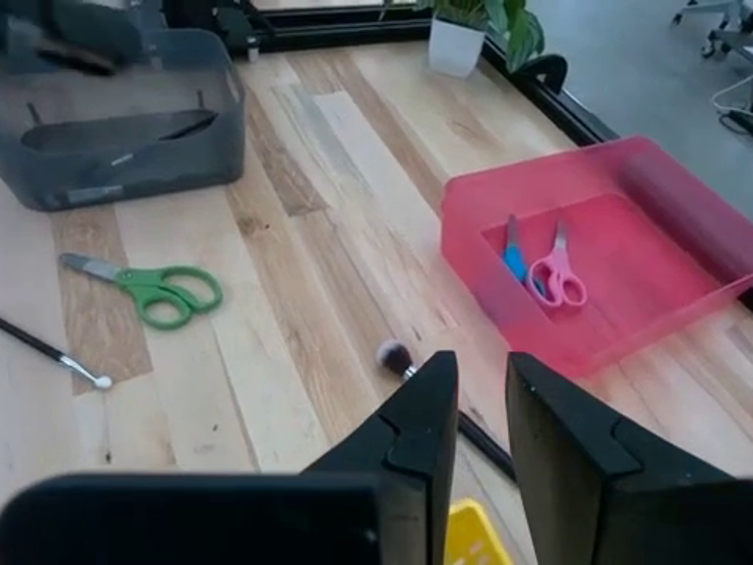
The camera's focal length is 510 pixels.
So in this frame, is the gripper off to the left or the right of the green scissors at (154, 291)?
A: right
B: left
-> A
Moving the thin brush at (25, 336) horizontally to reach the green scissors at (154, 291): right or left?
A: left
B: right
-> B
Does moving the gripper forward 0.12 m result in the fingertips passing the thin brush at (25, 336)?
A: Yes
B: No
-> B
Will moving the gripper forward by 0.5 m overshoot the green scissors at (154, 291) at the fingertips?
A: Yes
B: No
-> A
